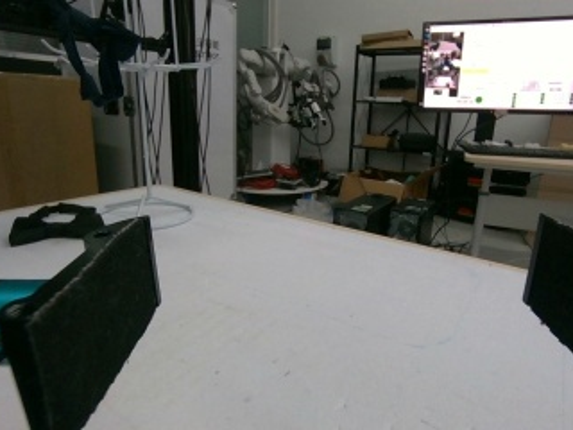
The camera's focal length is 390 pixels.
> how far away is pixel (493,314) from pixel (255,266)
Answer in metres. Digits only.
0.225
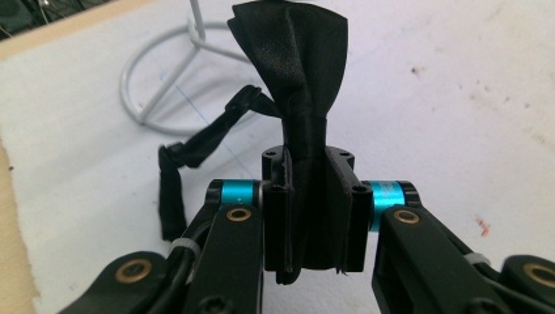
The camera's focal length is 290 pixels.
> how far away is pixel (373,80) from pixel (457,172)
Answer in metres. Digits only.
0.098
